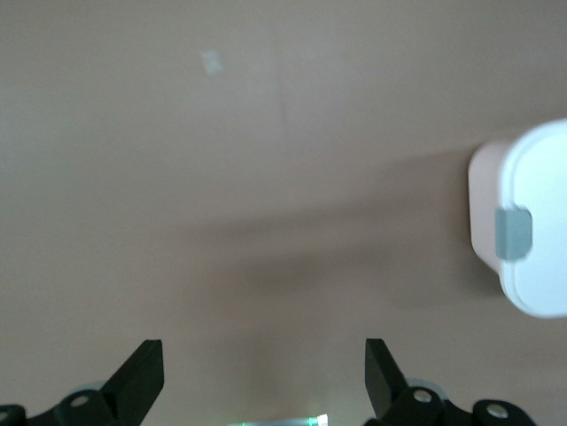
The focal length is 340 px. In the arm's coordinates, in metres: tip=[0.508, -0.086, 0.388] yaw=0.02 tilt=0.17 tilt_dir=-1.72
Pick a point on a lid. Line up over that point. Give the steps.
Lid: pixel (532, 213)
Where the gripper would land: (286, 193)
Gap right in the image: about 0.291 m
Gap up in the image: about -0.002 m
Image right, in the arm's axes = (cos(yaw), sin(yaw)) = (cos(0.02), sin(0.02)) = (1.000, 0.020)
Image up, in the arm's axes = (-sin(yaw), cos(yaw)) = (-0.020, 1.000)
Move = gap right * image right + gap up * image up = 0.291 * (1.000, 0.020) + (-0.002) * (-0.020, 1.000) = (0.291, 0.004) m
Target = tip + move = (0.508, -0.086) + (0.291, 0.004) = (0.799, -0.082) m
Length of the move = sqrt(0.291^2 + 0.004^2) = 0.291 m
Lined up already (within 0.02 m)? 0.291 >= 0.02, so no
